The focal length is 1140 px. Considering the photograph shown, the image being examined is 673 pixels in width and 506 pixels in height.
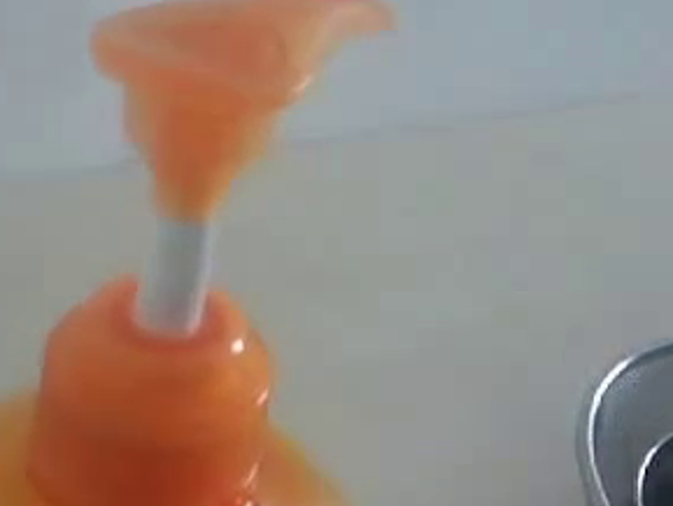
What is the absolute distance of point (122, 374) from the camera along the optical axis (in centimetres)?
16.6

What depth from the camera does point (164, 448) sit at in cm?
16.8

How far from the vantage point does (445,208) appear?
732mm

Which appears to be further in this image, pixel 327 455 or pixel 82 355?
pixel 327 455

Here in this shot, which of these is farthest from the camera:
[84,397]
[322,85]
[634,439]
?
[322,85]

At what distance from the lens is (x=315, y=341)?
1.940 feet

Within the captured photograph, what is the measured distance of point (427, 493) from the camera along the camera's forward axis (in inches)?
20.10

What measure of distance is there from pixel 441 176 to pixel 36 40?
0.285 metres

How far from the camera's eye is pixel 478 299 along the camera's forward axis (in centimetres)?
65.1

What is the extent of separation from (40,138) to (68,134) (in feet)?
0.055

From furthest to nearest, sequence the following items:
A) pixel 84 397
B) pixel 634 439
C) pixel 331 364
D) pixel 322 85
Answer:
1. pixel 322 85
2. pixel 331 364
3. pixel 634 439
4. pixel 84 397

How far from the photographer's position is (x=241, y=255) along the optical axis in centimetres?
64.9

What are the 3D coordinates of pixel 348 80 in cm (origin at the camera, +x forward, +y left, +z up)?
(75.1, -0.7, 11.3)

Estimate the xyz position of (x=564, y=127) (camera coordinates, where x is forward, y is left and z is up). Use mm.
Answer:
(867, -170, 94)

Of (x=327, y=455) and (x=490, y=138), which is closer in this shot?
(x=327, y=455)

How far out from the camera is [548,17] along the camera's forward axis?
32.00 inches

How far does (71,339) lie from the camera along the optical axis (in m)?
0.169

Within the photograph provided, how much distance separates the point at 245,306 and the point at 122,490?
0.439 meters

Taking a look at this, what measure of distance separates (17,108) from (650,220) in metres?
0.410

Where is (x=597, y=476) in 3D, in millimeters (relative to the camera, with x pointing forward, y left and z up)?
(432, -98, -84)

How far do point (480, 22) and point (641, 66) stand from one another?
0.579 ft

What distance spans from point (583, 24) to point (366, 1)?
20.6cm

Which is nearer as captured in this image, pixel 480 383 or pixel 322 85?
pixel 480 383
